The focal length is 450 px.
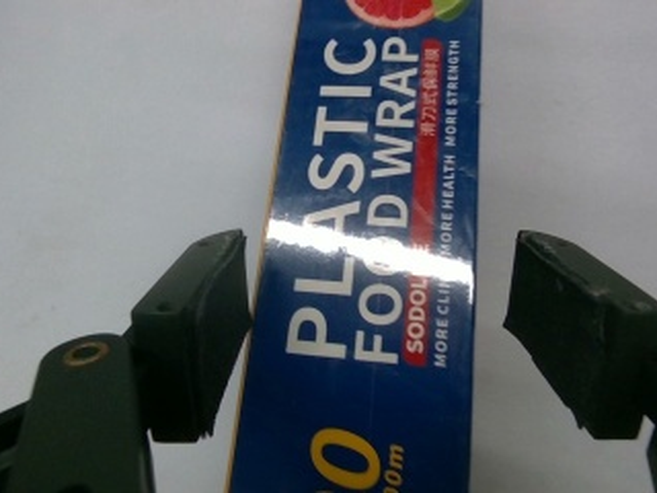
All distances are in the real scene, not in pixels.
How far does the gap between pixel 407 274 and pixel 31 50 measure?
0.206 metres

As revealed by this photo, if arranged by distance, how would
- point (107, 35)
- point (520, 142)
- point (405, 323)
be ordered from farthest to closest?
1. point (107, 35)
2. point (520, 142)
3. point (405, 323)

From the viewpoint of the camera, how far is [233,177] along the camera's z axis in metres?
0.174

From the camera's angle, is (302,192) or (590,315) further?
(302,192)

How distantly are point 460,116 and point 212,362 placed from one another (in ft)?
0.266

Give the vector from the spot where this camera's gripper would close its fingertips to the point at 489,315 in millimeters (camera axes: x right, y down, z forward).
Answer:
(39, 17, 36)

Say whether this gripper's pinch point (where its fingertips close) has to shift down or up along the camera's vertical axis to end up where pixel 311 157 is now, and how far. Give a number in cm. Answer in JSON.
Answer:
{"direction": "up", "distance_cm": 2.9}

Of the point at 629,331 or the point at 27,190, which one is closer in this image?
the point at 629,331

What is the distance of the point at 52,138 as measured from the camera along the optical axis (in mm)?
192

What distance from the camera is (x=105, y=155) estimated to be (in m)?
0.186

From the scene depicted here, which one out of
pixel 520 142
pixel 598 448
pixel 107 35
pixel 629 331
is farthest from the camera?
pixel 107 35

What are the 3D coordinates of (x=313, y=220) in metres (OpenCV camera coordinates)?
(-0.003, -0.006, 0.108)

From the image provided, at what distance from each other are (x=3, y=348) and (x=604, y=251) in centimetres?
21.8

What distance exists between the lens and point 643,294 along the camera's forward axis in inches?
2.65

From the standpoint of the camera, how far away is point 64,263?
175 millimetres

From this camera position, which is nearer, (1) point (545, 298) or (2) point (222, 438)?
(1) point (545, 298)

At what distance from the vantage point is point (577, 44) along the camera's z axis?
0.168 metres

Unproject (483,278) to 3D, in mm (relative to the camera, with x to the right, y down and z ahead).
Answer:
(54, 11, 151)

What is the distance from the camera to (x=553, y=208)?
15.4 centimetres

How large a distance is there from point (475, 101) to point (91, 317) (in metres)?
0.150

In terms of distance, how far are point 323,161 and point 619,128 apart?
11.9 cm

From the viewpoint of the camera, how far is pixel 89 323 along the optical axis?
168 mm

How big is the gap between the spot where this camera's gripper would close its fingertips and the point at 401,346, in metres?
0.021

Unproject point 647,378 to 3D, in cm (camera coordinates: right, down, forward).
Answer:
(4.9, 2.0, 6.5)

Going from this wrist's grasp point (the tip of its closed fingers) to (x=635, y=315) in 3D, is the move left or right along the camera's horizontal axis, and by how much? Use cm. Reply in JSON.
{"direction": "right", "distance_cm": 3.0}

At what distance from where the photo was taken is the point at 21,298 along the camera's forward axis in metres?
0.174
